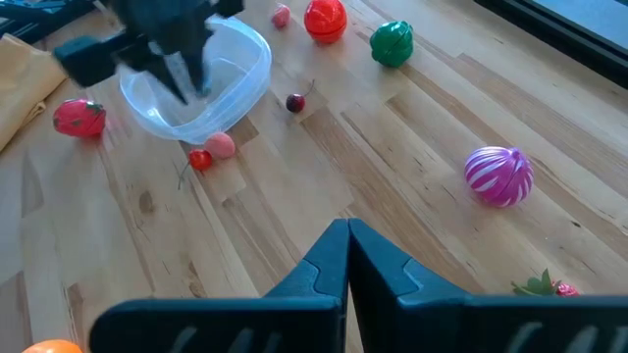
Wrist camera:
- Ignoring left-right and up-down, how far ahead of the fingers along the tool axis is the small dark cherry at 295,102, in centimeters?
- 29.4 centimeters
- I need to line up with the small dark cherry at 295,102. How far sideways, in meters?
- left 0.037 meters
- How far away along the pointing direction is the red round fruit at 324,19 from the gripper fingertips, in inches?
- 14.2 inches
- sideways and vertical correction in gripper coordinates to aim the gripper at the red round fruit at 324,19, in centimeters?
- left 0.2 centimeters / up 10.4 centimeters
